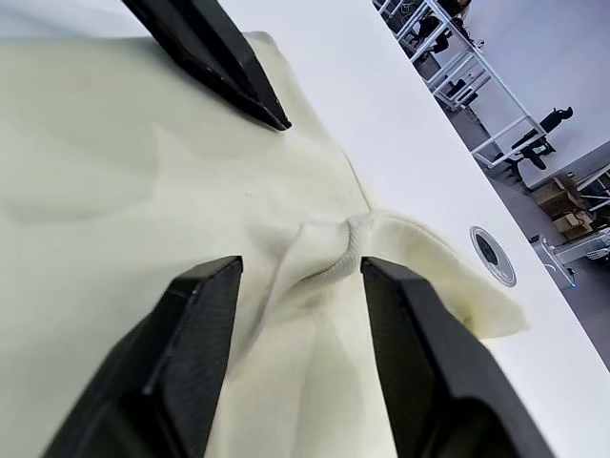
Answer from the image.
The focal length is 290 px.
I need the actual distance from the spot at pixel column 279, row 130 to the spot at pixel column 110, row 298, not the on-screen one. Report lengths in inches. Round it. Leave out the unit.
Answer:
4
What's the camera depth reading for the spot at pixel column 231, row 159, in inches? Round it. Leave out the unit.
Answer:
5
What depth does the camera see the spot at pixel column 200, row 156 at, in inches? Round it. Leave out the unit.
Answer:
5
What's the z-distance of the spot at pixel column 110, row 298 from the camera, in inches? Round it. Leave out the unit.
Answer:
3
